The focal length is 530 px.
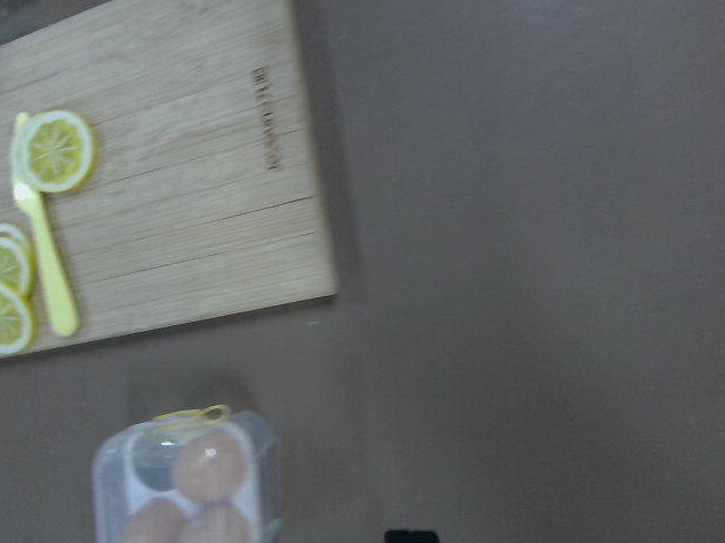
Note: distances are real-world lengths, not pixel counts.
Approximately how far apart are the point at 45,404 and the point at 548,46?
17.62 inches

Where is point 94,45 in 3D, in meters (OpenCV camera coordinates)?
(-0.197, -0.166, 0.391)

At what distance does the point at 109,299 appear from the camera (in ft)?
1.273

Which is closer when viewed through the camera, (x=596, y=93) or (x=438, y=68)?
(x=596, y=93)

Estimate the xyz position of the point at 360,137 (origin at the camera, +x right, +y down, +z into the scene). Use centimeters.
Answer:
(-0.1, -8.8, 35.0)

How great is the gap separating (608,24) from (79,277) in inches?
15.43

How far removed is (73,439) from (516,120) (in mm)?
400

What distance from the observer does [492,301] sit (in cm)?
32.9

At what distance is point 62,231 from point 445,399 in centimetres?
30.3

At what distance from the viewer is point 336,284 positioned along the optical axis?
35.5 centimetres

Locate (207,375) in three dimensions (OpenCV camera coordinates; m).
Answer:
(-0.111, 0.075, 0.383)

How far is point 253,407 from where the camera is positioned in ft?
1.226

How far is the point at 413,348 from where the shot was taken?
34.3 cm

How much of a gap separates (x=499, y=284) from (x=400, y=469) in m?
0.136

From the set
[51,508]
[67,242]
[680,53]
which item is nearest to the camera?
[680,53]

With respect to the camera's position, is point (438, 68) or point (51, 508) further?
point (51, 508)

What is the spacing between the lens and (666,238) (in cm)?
30.1

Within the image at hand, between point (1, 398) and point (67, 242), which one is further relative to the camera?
point (1, 398)

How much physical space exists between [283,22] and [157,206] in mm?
152

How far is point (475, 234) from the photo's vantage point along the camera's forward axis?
33.1 cm

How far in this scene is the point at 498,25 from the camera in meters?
0.326

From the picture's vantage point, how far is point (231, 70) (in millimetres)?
359

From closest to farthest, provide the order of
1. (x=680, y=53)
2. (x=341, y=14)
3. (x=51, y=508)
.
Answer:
(x=680, y=53) < (x=341, y=14) < (x=51, y=508)
